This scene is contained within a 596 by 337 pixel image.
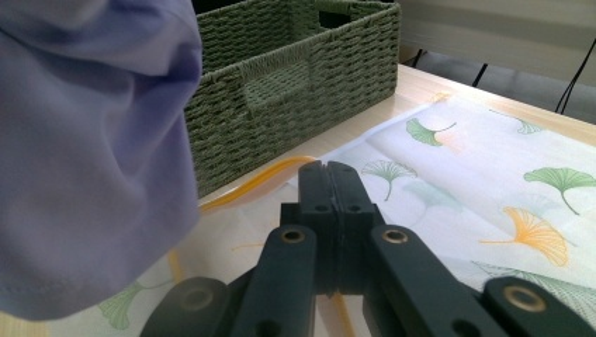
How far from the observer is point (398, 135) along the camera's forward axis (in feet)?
1.19

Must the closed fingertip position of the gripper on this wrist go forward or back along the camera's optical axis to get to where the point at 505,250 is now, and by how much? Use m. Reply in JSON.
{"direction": "forward", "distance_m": 0.124}

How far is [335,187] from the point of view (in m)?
0.10

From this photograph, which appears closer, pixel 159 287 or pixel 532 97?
pixel 159 287

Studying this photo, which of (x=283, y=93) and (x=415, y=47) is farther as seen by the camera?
(x=415, y=47)

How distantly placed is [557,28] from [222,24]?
44.80 inches

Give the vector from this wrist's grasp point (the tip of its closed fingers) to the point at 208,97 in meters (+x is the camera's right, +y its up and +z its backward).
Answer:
(-0.091, 0.075, -0.172)

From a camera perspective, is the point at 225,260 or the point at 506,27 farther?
the point at 506,27

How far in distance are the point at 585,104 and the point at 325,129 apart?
4.405ft

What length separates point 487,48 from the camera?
121.4cm

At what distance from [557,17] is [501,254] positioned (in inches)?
46.51

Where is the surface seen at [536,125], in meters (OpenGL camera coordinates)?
(0.269, 0.049, -0.340)

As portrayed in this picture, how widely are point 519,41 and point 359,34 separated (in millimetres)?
1110

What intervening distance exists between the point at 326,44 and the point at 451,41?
1.24 meters

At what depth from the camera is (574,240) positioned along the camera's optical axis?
0.23 meters

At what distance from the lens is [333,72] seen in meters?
0.35

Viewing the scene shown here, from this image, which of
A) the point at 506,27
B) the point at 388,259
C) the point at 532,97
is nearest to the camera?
the point at 388,259

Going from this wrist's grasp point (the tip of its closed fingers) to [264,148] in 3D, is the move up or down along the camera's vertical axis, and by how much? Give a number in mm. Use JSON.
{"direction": "up", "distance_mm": 32}

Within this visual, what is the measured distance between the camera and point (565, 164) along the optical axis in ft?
0.96

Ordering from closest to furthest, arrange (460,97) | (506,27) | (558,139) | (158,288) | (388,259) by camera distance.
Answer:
(388,259) → (158,288) → (558,139) → (460,97) → (506,27)

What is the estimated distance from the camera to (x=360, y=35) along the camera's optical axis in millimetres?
354

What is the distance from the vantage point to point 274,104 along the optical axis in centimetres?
32.8

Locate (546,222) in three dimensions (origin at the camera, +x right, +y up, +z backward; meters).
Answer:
(0.206, -0.044, -0.250)

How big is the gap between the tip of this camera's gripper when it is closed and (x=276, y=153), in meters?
0.25

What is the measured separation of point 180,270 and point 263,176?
0.13 m

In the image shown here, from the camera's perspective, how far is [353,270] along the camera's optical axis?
82mm

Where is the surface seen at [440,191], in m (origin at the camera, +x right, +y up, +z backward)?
(0.137, -0.021, -0.290)
